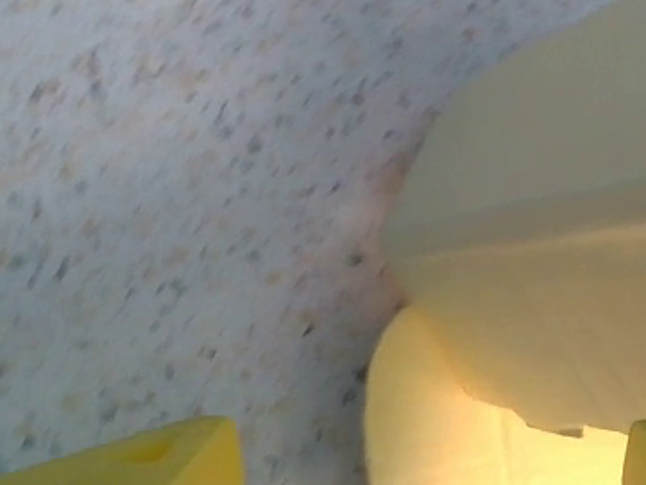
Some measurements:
Question: What's the distance from my viewpoint to the point at (63,235) (inches)?
Answer: 6.0 inches

Question: depth from camera for the point at (333,185)
Give it in inches.
Answer: 6.6 inches

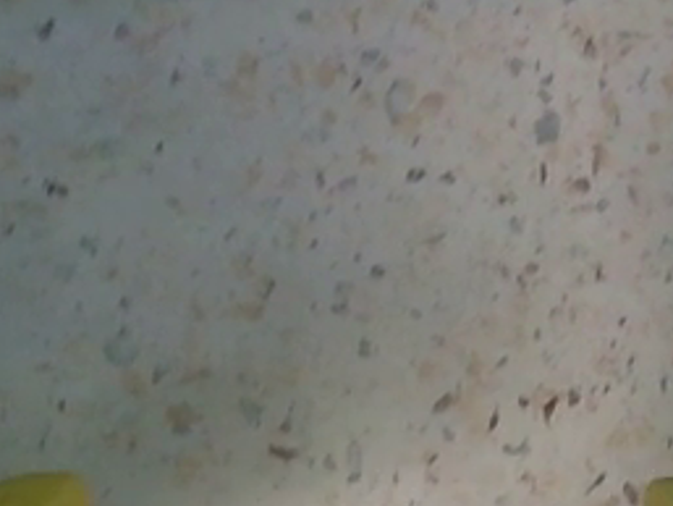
Question: What's the distance from my viewpoint to the point at (580,376) (inches)?
Answer: 5.8 inches

Question: depth from camera for the point at (336,69)
Give it in inches.
Answer: 5.3 inches

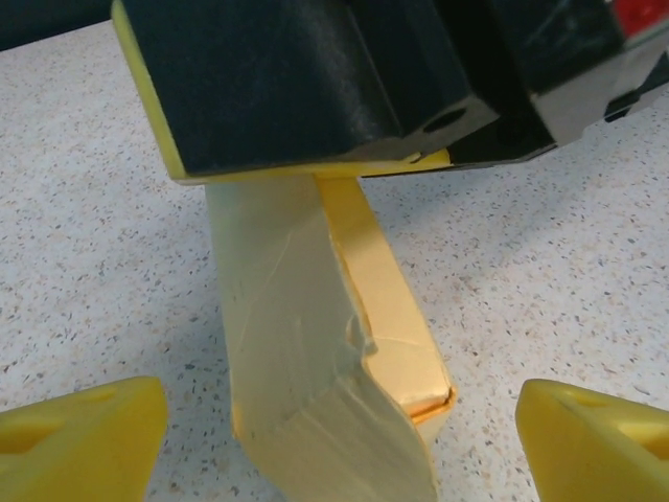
Question: What's the distance from my viewpoint to the point at (40,342) (inches)?
Answer: 8.2 inches

Question: depth from camera for the point at (172,86)
Give it in inches.
Answer: 2.5 inches

